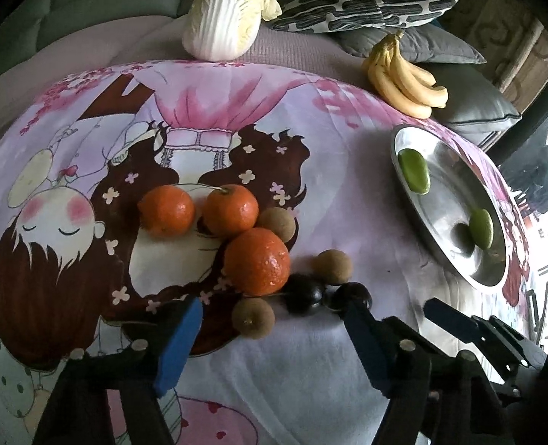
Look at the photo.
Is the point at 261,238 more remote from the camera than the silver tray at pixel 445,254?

No.

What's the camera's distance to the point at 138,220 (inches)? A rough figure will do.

6

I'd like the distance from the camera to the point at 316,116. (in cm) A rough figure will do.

25

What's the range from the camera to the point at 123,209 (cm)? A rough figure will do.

15

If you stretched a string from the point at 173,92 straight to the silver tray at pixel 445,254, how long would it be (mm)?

326

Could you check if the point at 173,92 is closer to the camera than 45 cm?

Yes.

